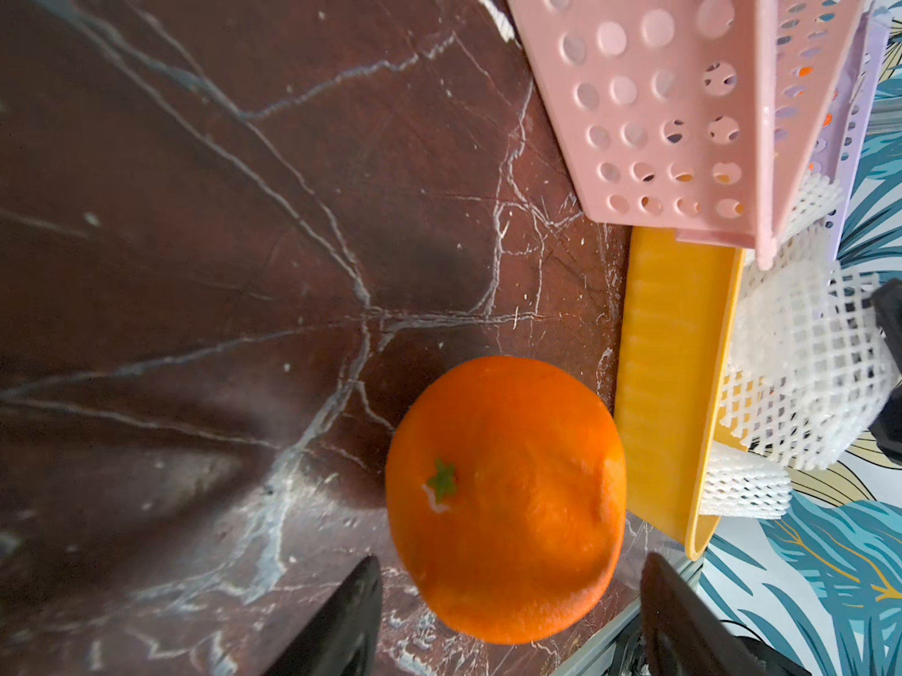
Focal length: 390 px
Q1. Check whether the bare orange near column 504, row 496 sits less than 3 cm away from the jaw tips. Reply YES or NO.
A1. YES.

